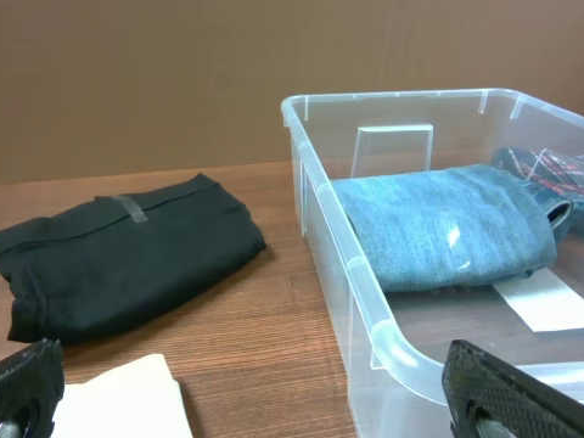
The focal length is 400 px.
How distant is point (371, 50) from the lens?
569 mm

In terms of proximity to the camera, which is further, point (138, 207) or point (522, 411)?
point (138, 207)

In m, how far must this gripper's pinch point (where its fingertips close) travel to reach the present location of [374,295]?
0.091

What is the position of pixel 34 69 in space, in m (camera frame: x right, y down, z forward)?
(-0.339, -0.197, 0.489)

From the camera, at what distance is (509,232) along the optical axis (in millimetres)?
352

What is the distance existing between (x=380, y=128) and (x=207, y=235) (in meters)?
0.241

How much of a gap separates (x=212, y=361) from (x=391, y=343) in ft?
0.610

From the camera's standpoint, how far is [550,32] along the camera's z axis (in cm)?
61.0

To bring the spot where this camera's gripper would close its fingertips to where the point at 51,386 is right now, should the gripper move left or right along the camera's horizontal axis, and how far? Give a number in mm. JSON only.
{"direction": "left", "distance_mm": 46}

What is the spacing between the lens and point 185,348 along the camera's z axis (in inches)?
12.17

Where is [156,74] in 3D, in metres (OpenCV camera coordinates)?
(-0.186, -0.197, 0.525)

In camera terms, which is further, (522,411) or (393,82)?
(393,82)

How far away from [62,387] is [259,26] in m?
0.521

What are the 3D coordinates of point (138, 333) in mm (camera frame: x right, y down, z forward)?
(-129, 96, 319)

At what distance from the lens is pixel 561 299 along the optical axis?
1.206 feet

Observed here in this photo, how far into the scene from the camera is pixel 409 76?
0.601 meters

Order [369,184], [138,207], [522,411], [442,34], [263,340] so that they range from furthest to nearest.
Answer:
[442,34]
[369,184]
[138,207]
[263,340]
[522,411]

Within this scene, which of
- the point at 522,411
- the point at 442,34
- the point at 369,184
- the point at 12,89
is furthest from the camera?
the point at 442,34

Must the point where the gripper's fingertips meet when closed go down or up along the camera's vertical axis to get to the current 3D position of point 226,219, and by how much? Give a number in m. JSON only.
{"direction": "up", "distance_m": 0.033}

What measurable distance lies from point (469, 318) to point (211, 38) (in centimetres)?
44.6

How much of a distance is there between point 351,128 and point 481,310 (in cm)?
23.8

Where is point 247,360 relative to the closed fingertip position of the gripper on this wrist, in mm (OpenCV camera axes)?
(-25, 76, 208)

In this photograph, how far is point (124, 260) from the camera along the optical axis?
34.1 cm

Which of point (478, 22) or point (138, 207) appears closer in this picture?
point (138, 207)

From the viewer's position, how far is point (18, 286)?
0.906 feet

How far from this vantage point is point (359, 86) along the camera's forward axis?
59.4 centimetres

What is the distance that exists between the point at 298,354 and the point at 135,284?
0.147 m
